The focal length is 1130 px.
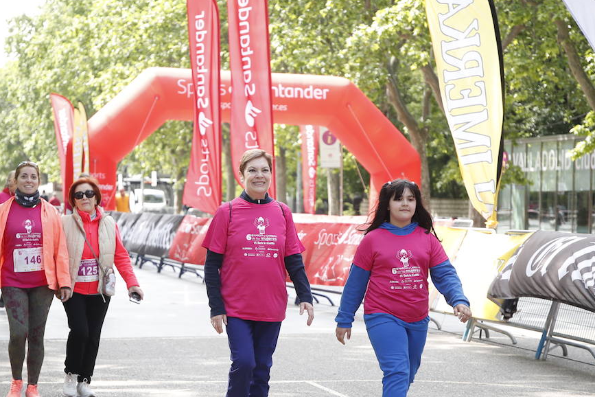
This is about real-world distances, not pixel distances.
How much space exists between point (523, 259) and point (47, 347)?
4919 mm

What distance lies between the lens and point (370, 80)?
2879 centimetres

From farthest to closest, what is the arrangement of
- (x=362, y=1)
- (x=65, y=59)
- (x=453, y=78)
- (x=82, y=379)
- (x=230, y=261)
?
(x=65, y=59)
(x=362, y=1)
(x=453, y=78)
(x=82, y=379)
(x=230, y=261)

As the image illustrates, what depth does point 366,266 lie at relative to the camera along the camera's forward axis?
22.3 feet

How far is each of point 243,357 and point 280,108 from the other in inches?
686

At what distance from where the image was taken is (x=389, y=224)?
6877mm

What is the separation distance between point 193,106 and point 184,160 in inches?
1199

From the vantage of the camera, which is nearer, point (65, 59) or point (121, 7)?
point (121, 7)

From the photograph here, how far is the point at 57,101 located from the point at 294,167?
3219 cm

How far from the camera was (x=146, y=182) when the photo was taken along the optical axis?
7330 cm

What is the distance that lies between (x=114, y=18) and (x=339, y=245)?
26.5 m

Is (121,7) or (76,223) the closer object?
(76,223)

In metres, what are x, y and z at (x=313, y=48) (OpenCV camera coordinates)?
(0.43, -3.97, 30.16)

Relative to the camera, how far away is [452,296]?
6767mm

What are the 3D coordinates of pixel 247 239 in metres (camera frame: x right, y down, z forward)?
(-0.29, 0.24, 6.61)

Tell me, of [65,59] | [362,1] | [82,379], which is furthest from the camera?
[65,59]

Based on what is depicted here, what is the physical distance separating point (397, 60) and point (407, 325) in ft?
86.3

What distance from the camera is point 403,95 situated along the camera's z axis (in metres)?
43.3

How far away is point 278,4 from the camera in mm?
29285

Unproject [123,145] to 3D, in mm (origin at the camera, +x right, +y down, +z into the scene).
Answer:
(-3656, -1121, 23750)

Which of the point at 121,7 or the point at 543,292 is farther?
the point at 121,7

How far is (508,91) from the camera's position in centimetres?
3227

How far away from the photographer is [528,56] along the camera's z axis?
2601 cm
